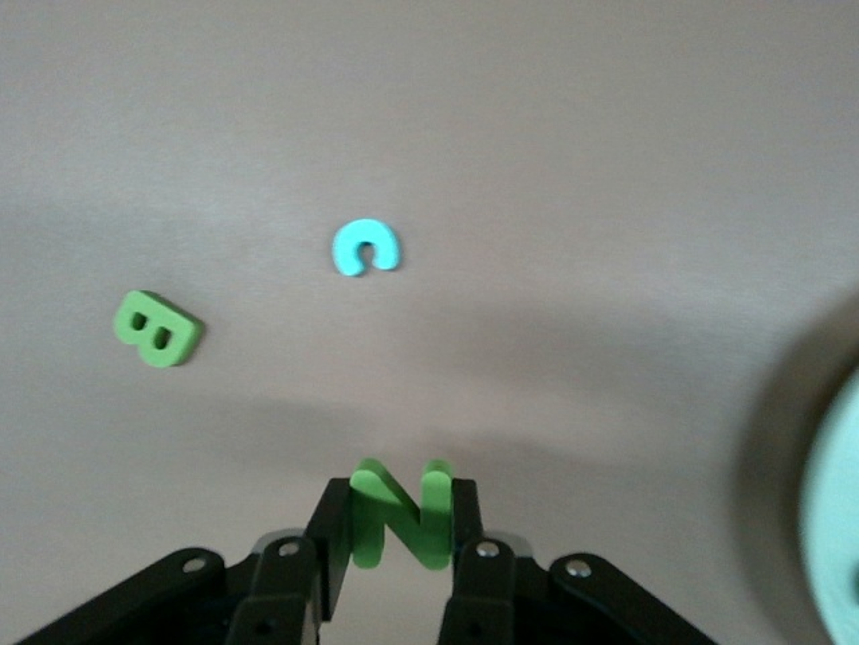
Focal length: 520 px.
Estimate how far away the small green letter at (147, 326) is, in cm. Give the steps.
True span ≈ 3.4 cm
Edge pixels: (118, 309), (190, 352)
Span in the image = √((190 - 118)² + (352 - 309)²) = 84 px
Distance = focal length · true span / span in the image = 520 · 3.4 / 84 = 21.0 cm
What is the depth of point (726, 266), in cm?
21.4
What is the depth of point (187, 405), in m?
0.222
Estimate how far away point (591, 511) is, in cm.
22.4
